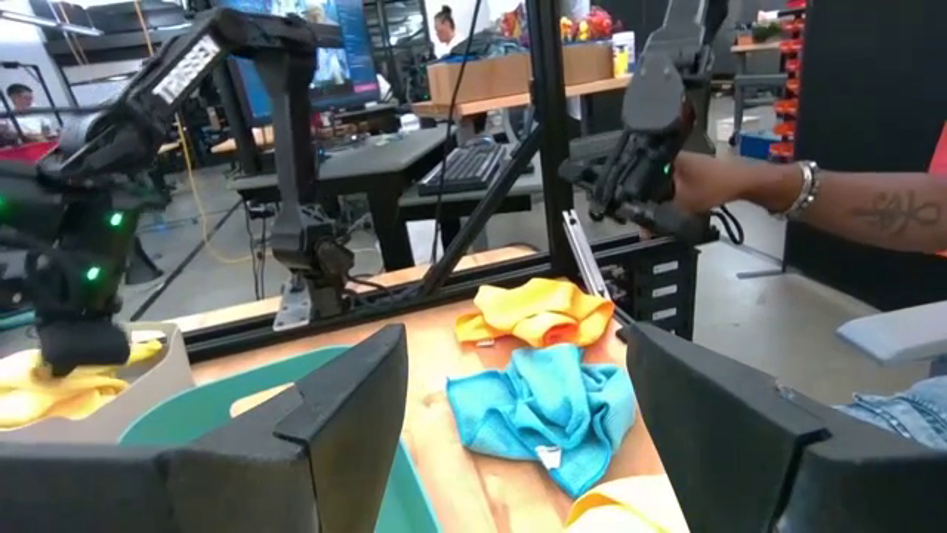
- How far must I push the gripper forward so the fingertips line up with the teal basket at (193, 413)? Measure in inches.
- 8.6in.
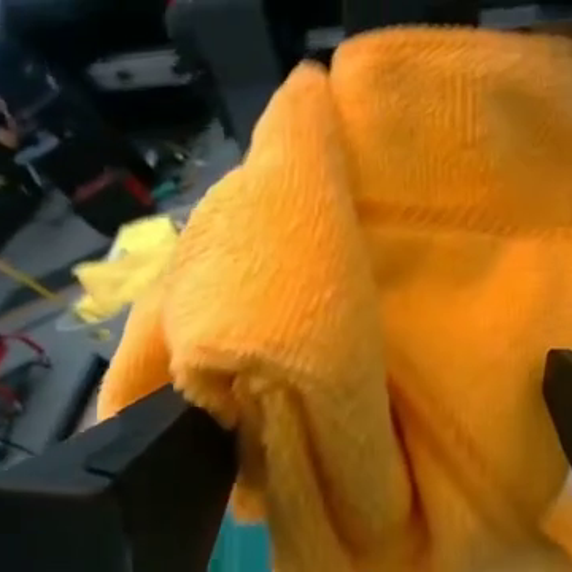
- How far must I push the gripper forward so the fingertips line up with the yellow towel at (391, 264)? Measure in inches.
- 0.5in.
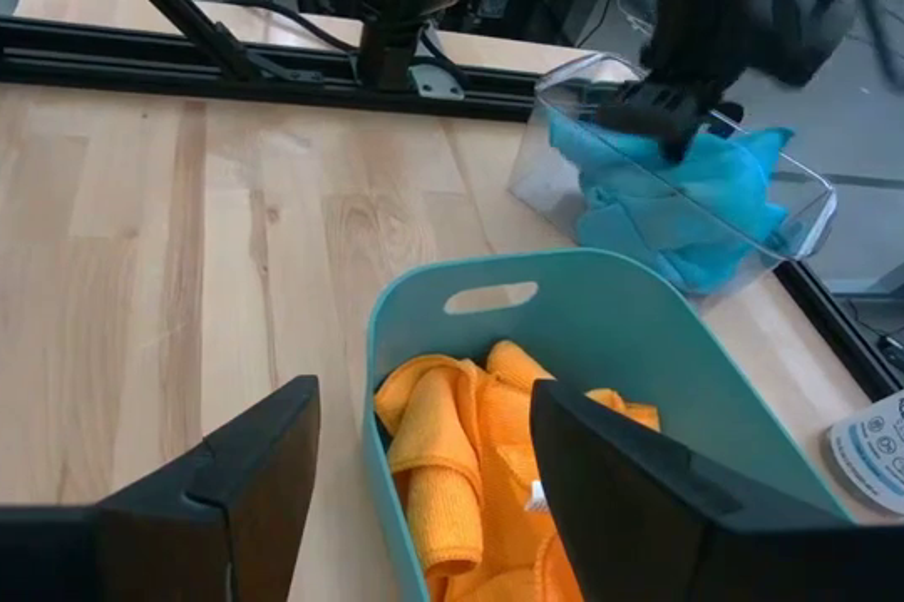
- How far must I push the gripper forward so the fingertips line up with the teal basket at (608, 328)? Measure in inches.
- 8.1in.
